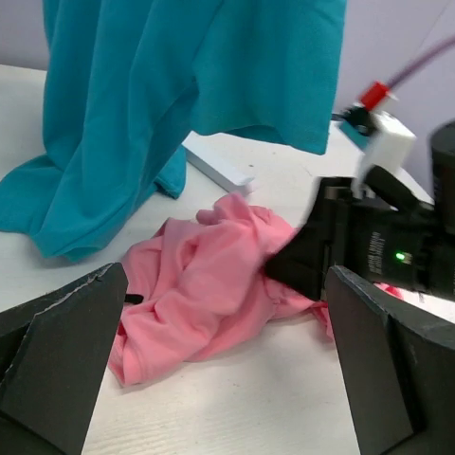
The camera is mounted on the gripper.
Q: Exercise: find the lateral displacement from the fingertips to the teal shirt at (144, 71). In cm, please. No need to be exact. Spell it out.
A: Left seven centimetres.
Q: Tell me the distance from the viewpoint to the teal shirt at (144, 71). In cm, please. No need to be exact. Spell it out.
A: Twenty-nine centimetres.
